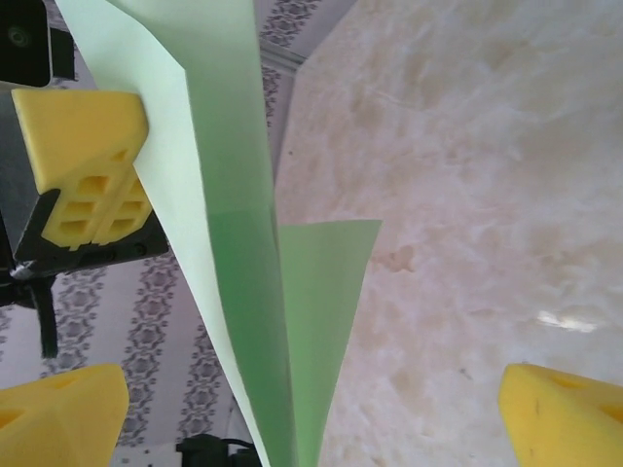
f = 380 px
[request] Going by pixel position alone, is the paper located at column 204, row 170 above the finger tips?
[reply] yes
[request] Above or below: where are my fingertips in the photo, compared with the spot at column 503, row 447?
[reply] above
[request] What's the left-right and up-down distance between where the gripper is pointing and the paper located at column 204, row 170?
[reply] 2.7 centimetres left, 4.7 centimetres up
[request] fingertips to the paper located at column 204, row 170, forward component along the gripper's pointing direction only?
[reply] 2.3 centimetres
